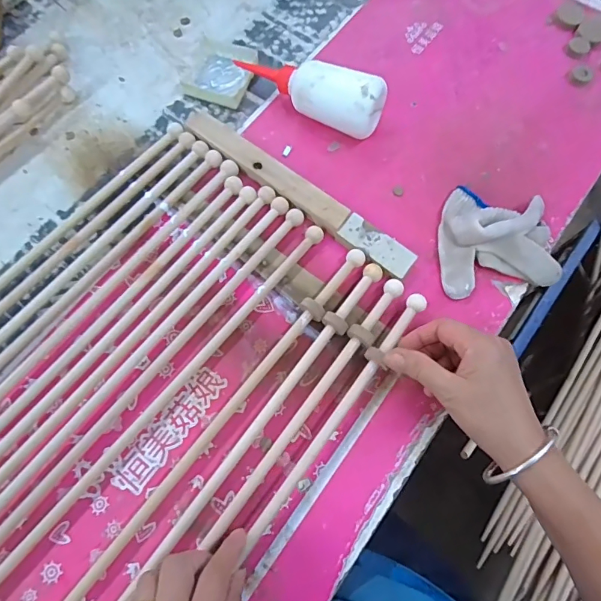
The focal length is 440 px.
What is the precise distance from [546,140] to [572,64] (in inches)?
4.62

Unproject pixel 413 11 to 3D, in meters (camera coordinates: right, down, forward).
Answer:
(0.144, -0.367, 0.552)

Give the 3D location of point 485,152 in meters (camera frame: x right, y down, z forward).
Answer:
(0.208, -0.166, 0.489)

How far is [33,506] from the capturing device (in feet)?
1.235

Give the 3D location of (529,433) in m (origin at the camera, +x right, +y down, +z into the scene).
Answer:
(0.169, 0.098, 0.321)

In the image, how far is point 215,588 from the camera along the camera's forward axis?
0.305m

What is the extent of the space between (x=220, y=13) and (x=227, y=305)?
1.268 ft

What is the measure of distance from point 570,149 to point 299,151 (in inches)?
11.95

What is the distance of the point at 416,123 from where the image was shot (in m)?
0.503

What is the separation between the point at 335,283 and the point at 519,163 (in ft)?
0.846

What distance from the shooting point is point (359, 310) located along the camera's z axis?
434 millimetres

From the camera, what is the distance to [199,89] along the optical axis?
517 millimetres

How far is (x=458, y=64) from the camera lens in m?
0.529

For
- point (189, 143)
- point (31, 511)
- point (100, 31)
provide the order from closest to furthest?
point (31, 511), point (189, 143), point (100, 31)

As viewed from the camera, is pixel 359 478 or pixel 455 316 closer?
pixel 359 478

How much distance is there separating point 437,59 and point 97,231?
44.7 centimetres

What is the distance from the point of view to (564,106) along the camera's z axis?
50.6cm

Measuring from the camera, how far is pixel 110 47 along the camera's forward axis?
532 millimetres

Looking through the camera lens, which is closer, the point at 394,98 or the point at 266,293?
the point at 266,293

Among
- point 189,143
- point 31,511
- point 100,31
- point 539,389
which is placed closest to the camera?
point 31,511

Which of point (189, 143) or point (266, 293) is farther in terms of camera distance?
point (189, 143)

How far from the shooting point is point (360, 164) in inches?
19.26

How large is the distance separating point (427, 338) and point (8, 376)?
39.1cm
